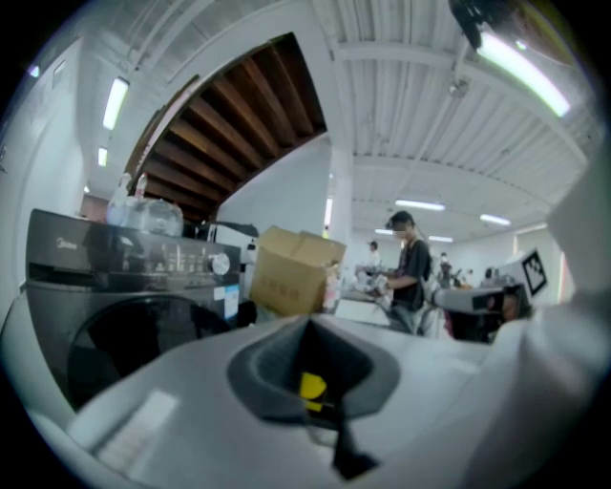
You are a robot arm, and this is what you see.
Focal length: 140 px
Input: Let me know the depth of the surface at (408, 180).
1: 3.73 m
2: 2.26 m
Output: 2
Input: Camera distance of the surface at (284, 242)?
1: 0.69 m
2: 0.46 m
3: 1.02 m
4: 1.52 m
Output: 3
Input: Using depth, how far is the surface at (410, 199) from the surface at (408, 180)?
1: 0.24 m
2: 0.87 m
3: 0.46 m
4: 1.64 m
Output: 2
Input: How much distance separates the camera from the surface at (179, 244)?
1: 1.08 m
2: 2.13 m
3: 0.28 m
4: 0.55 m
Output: 3
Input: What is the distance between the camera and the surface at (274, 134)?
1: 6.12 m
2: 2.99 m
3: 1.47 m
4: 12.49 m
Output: 3
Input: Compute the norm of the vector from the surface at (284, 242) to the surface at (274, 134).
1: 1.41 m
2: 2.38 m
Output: 1
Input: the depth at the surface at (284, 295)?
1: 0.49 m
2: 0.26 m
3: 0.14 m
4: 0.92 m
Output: 4
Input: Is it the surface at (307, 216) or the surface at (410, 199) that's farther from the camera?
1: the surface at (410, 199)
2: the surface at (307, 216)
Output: 1
